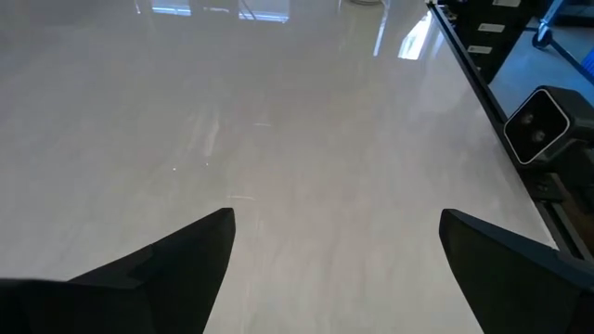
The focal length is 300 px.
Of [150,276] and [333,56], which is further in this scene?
[333,56]

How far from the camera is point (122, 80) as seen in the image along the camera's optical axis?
274 millimetres

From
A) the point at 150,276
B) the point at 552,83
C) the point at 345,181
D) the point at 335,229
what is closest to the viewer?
the point at 150,276

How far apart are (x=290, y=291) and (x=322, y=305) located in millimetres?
19

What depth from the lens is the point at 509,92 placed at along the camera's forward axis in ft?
5.68

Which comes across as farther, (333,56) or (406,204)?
(333,56)

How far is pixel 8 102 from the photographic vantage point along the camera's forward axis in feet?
0.80

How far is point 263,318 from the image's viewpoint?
6.03 inches

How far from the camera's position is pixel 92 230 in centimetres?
17.8

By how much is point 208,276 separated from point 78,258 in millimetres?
128

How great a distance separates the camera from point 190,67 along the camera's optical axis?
0.964ft

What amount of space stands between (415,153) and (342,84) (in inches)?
3.98

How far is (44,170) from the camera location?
204 mm

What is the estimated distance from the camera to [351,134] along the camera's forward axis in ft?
0.80

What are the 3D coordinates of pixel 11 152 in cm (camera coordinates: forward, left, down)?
(21.2, 20.5, -1.3)

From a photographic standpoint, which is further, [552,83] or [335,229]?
[552,83]

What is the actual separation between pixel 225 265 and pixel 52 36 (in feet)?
1.20

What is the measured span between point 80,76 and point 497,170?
367mm

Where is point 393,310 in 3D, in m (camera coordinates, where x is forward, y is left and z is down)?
(0.160, -0.050, 0.075)

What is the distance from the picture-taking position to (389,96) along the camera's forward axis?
0.926 feet

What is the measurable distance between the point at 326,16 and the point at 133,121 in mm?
274

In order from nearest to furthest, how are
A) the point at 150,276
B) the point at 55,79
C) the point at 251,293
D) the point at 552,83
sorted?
1. the point at 150,276
2. the point at 251,293
3. the point at 55,79
4. the point at 552,83

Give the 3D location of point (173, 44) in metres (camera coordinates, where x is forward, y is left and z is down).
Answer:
(0.319, 0.135, -0.134)
